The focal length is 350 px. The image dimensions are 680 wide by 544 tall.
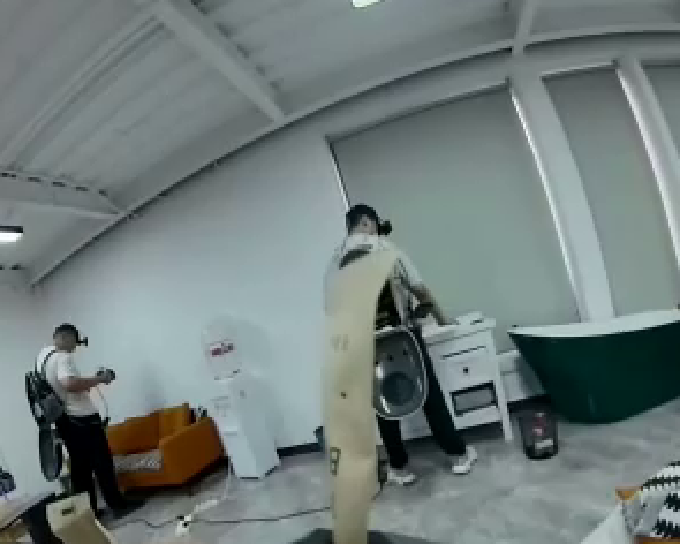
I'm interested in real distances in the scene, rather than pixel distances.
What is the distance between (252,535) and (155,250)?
2.834m

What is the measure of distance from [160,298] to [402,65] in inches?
117.60

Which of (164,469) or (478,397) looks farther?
(164,469)

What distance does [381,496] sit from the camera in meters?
1.713

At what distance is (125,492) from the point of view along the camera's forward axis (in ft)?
8.400

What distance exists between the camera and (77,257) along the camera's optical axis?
12.132 feet

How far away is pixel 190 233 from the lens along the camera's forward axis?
3.277 metres

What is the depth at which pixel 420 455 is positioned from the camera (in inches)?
83.92

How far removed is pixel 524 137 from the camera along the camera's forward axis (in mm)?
2700

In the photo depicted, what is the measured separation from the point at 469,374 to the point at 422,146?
6.217 ft

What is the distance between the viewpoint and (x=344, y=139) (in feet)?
10.118

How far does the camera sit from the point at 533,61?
2.611m

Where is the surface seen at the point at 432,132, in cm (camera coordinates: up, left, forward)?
(118.4, -75.2, 289.3)

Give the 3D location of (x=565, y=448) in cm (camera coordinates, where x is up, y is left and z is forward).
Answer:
(-95.8, -132.5, 161.5)

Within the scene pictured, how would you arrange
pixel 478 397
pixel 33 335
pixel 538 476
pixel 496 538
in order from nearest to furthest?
pixel 496 538 < pixel 538 476 < pixel 478 397 < pixel 33 335

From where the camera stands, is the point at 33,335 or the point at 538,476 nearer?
the point at 538,476

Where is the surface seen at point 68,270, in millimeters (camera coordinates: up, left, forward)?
(171, 3310, 3733)

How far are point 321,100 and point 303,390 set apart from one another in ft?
7.811

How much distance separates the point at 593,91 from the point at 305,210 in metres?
2.672

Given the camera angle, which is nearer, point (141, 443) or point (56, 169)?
point (56, 169)

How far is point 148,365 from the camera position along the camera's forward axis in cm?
330.0

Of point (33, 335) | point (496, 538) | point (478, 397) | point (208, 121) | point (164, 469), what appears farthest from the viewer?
point (33, 335)

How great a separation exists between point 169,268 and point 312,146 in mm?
1774
